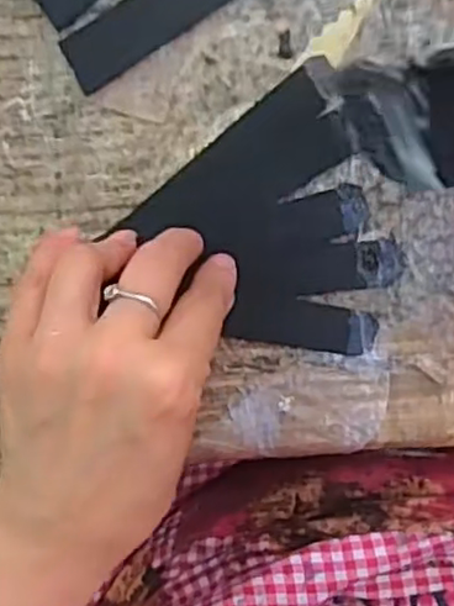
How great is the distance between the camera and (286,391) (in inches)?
12.61

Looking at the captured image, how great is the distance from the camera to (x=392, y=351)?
32.7 cm

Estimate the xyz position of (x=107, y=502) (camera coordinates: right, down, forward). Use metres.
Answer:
(-0.040, 0.068, 0.250)

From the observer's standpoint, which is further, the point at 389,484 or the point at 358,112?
the point at 389,484

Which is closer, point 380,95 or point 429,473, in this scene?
point 380,95

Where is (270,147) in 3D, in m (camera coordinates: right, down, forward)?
(0.017, -0.060, 0.322)

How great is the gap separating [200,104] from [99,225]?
62 millimetres

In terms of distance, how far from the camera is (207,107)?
319 mm

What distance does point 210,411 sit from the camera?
1.035 feet

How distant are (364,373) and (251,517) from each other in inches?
4.75

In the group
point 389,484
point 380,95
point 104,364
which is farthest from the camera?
point 389,484

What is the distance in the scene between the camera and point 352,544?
0.326 meters

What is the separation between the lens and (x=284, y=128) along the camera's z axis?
32.2 centimetres

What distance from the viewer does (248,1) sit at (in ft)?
1.050

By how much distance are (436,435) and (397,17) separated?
16.5 cm

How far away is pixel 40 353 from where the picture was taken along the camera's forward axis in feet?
0.805

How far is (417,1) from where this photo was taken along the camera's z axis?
0.323 meters

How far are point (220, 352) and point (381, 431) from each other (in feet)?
0.248

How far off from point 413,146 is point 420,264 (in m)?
0.048

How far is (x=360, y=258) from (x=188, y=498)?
0.188 meters

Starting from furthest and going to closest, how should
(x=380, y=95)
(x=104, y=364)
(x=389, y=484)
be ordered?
(x=389, y=484) > (x=380, y=95) > (x=104, y=364)

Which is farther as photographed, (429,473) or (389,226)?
(429,473)

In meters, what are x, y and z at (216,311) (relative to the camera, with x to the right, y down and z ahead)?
(-0.004, 0.004, 0.278)
